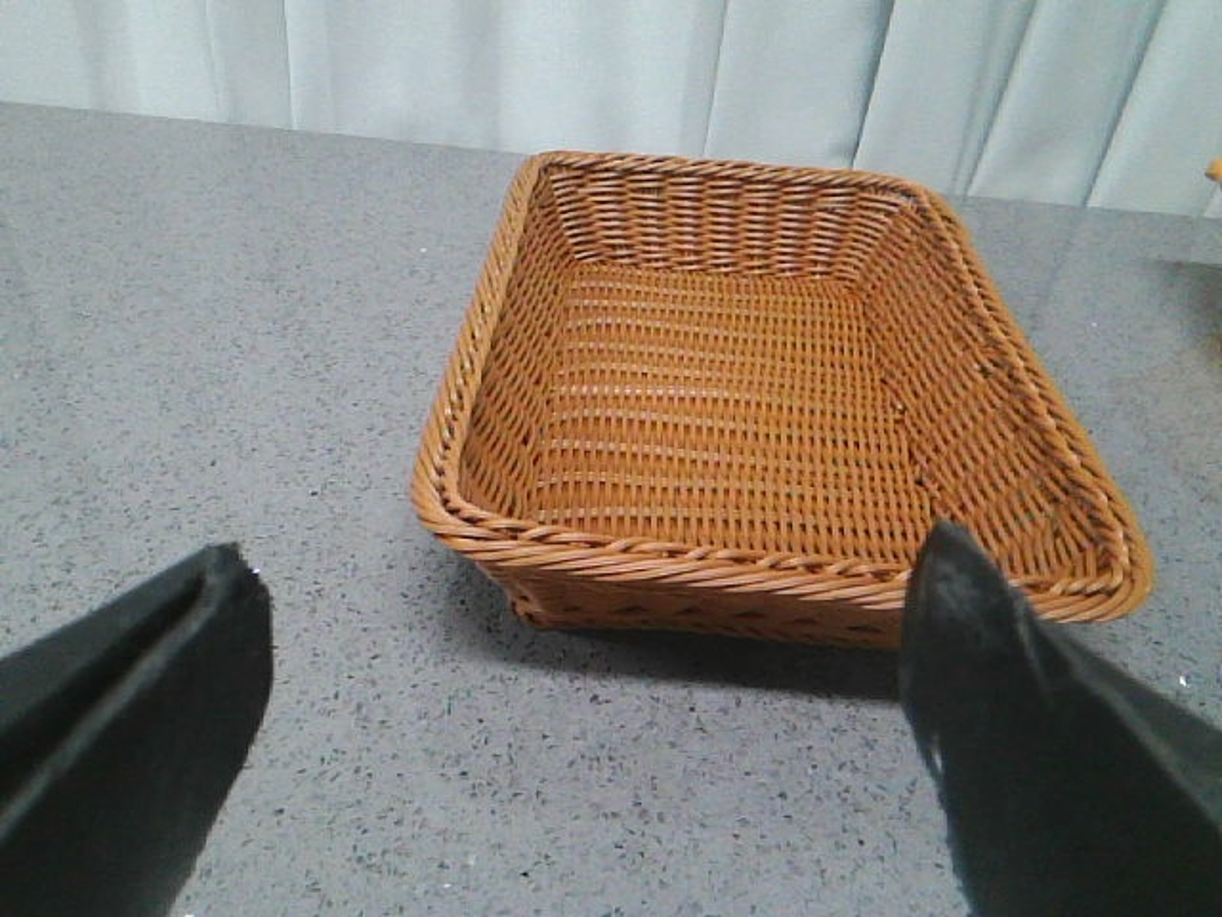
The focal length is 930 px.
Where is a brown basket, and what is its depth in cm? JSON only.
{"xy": [732, 377], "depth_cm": 46.7}
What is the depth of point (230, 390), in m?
0.44
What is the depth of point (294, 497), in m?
0.39
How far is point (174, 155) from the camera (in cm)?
66.0
